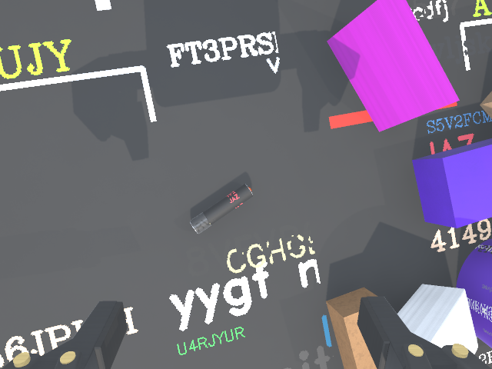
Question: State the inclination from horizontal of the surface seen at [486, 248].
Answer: 82°

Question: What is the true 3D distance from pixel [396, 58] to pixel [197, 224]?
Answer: 16.3 cm

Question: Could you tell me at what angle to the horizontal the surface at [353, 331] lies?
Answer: 0°

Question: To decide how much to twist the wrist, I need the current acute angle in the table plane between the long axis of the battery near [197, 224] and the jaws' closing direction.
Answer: 33°

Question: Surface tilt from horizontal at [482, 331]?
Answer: 83°

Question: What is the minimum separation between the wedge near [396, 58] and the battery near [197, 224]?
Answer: 10.4 cm

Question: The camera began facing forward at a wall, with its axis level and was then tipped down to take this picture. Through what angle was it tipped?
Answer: 80°

